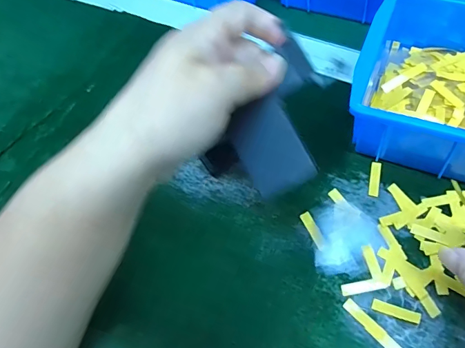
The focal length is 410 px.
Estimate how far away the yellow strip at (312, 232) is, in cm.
28.5
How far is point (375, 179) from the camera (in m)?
0.305
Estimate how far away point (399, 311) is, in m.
0.252
